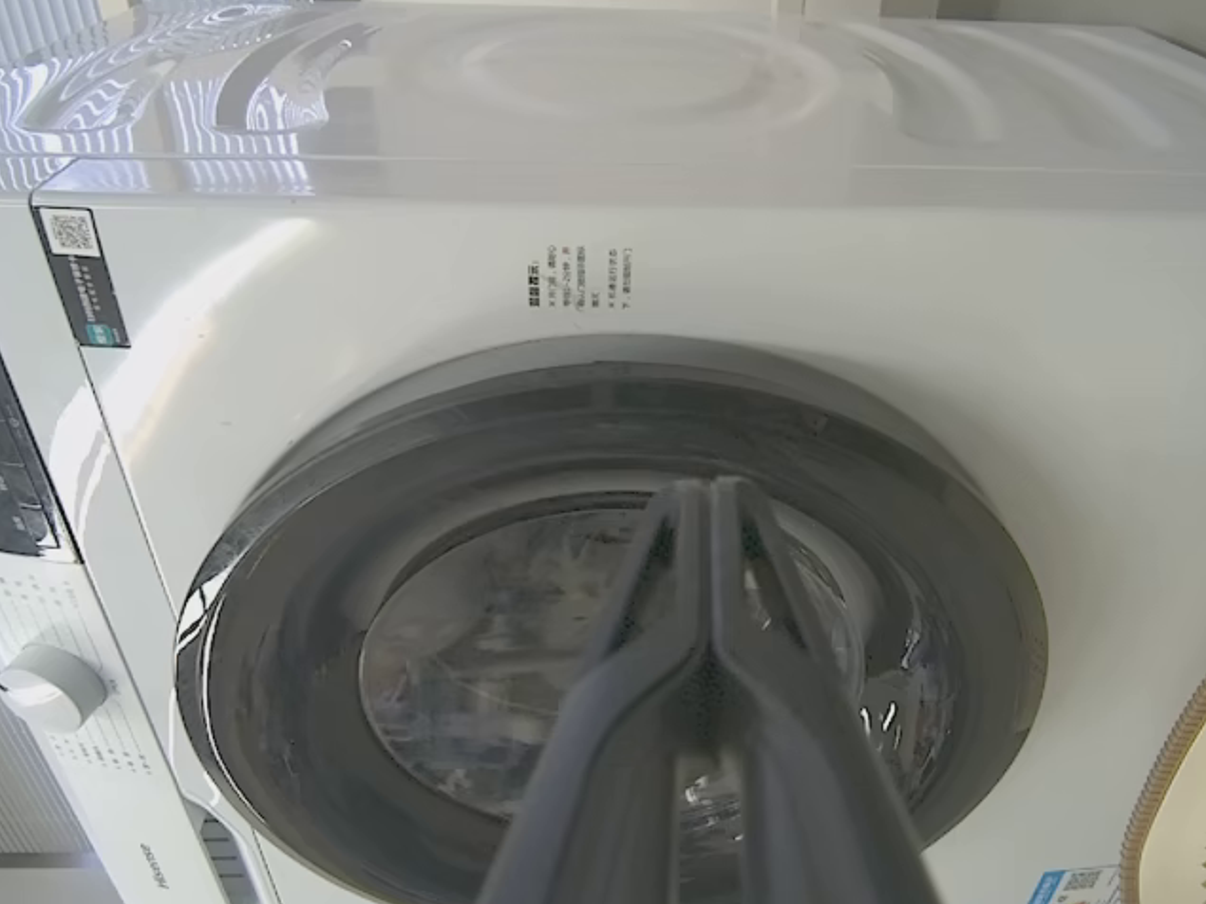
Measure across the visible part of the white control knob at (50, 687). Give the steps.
Physical size ≈ 5.1 cm
Edge pixels: (18, 655), (84, 721)
Size in pixels = √((84 − 18)² + (721 − 655)²) = 93 px
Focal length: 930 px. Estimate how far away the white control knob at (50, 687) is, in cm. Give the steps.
Distance from the camera = focal length × physical size / size in pixels = 930 × 5.1 / 93 = 51.0 cm
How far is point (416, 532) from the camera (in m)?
0.442
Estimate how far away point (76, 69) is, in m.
0.510
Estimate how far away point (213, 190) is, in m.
0.369
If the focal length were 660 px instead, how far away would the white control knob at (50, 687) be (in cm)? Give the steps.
Distance from the camera = focal length × physical size / size in pixels = 660 × 5.1 / 93 = 36.2 cm
